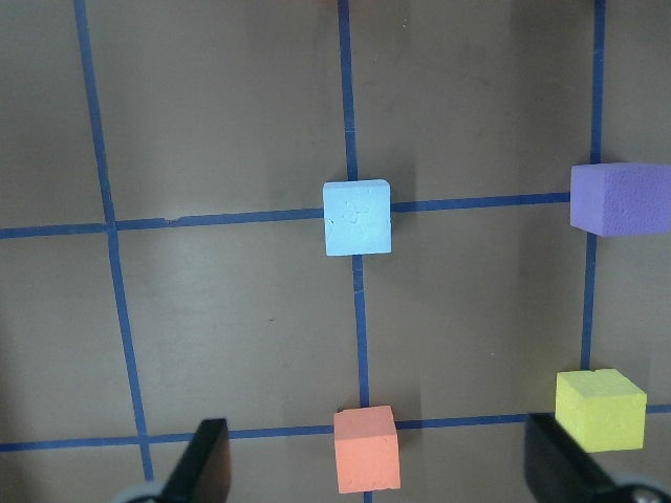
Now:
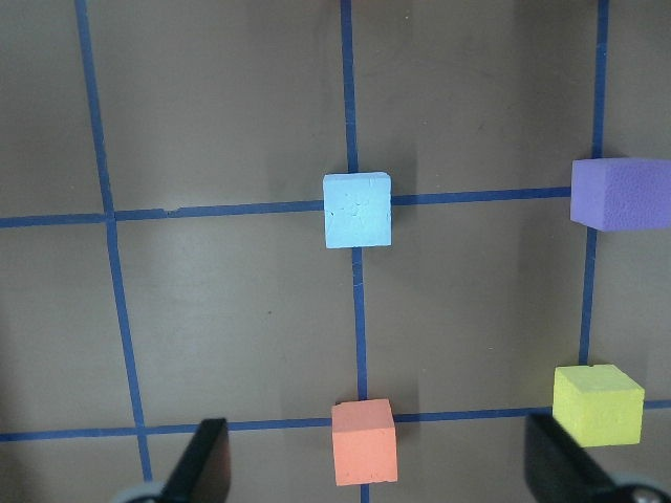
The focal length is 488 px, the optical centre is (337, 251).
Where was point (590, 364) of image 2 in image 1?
[592, 369]
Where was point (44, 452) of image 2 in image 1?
[47, 461]
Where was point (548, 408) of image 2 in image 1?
[551, 413]
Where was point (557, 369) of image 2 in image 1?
[558, 374]
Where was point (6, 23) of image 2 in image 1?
[8, 36]
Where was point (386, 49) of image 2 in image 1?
[384, 58]
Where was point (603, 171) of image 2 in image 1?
[602, 176]
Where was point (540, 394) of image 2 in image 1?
[542, 400]
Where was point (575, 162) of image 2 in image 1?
[573, 168]
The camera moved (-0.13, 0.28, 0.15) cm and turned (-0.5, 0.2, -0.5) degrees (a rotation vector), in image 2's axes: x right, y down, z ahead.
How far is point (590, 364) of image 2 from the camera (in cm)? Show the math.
Same point in image 1: (592, 369)
Lens distortion: small
Without the rotation = (592, 369) rotated by (0.5, -0.2, 0.5) degrees = (588, 366)
Shift in x = 588 - 590 = -2 px, too small to triangulate
Depth: about 52.0 cm
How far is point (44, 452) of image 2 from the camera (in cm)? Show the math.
Same point in image 1: (47, 461)
Lens distortion: small
Without the rotation = (47, 461) rotated by (0.5, -0.2, 0.5) degrees = (44, 454)
Shift in y = 454 - 452 = 2 px, too small to triangulate
Depth: about 54.2 cm
